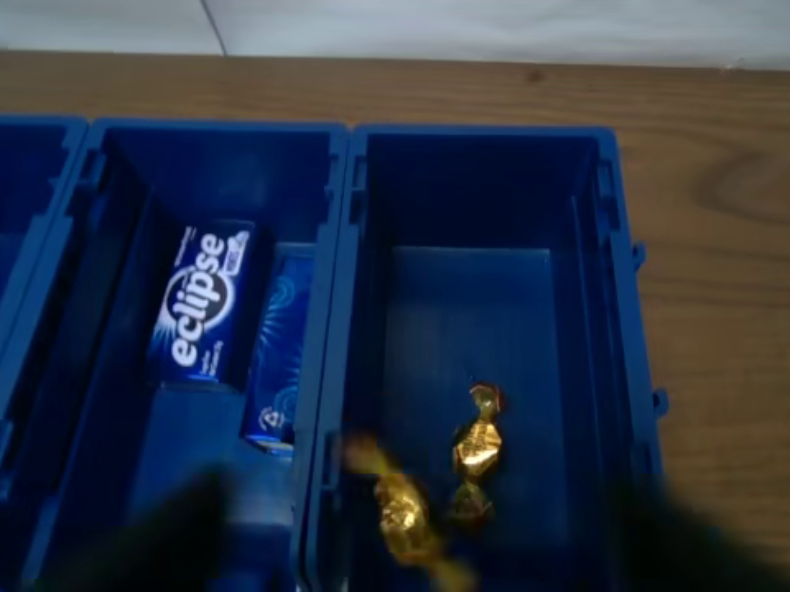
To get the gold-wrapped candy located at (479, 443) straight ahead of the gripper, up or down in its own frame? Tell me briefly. Go down.
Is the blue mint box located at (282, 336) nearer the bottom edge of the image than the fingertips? No.
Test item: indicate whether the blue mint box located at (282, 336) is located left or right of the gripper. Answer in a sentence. From the hand's current position, the blue mint box located at (282, 336) is to the left.
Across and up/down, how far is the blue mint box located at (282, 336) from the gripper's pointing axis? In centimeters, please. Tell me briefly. Move 6 cm left and 4 cm down.
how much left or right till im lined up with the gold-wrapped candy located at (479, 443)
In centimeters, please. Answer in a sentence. The sideways correction needed to align the end effector with the gold-wrapped candy located at (479, 443) is 2 cm right.
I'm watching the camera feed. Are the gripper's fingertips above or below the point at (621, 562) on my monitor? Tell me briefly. The gripper's fingertips appear above the point at (621, 562) in the picture.
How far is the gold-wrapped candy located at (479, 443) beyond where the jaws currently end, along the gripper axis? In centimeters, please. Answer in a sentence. Measured along the approach axis, the fingertips are short of the gold-wrapped candy located at (479, 443) by 10 cm.
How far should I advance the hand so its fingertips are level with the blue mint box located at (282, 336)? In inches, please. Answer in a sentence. In the gripper's forward direction, the gap from the tips to the blue mint box located at (282, 336) measures 4 in.
